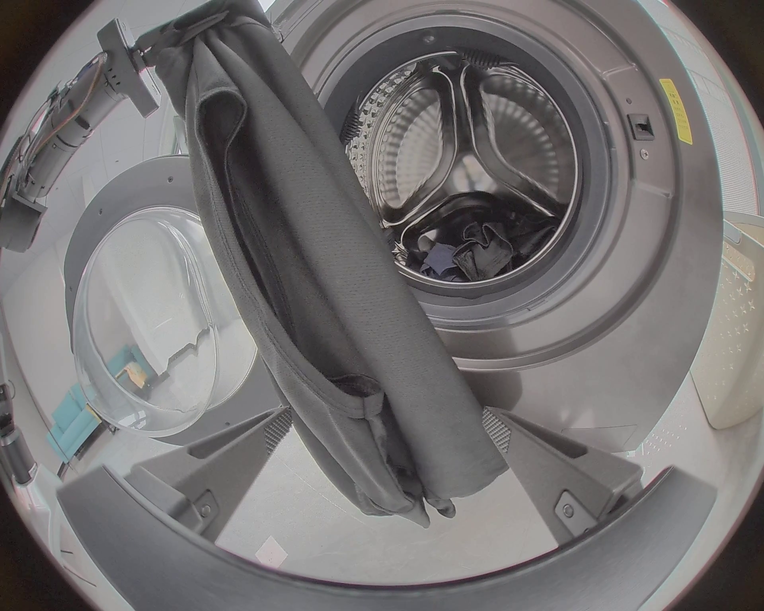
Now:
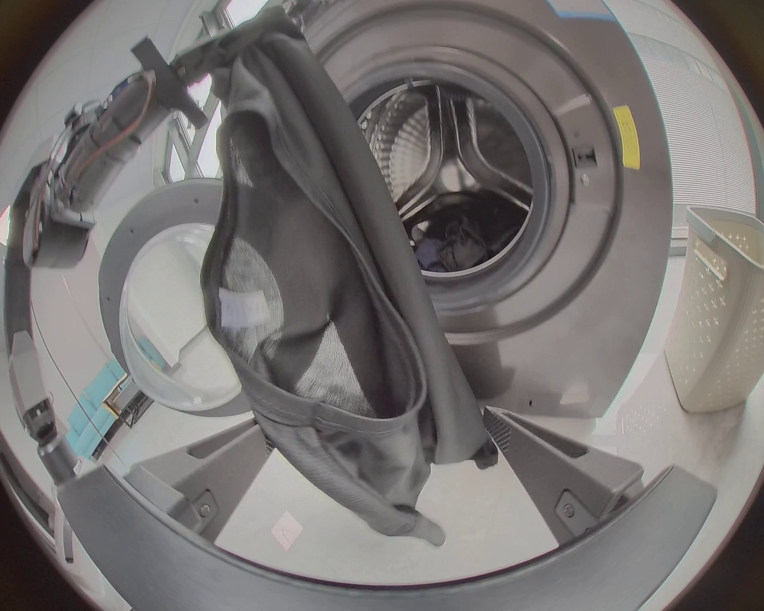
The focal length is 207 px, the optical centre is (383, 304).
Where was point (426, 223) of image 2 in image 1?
[435, 231]
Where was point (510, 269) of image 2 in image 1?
[563, 267]
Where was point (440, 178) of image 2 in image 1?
[451, 179]
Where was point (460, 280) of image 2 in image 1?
[484, 291]
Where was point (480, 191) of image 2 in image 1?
[497, 193]
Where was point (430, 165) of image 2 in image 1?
[442, 163]
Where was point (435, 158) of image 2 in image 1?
[447, 155]
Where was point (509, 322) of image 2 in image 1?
[554, 340]
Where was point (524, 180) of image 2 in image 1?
[543, 181]
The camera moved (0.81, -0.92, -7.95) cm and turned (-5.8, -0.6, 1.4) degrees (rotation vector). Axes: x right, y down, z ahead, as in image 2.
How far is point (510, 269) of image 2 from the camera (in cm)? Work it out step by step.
Same point in image 1: (563, 267)
Lens distortion: too large to triangulate
Depth by eye ≈ 21.7 cm
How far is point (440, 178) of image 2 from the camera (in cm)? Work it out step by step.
Same point in image 1: (451, 179)
Lens distortion: too large to triangulate
Depth by eye ≈ 42.8 cm
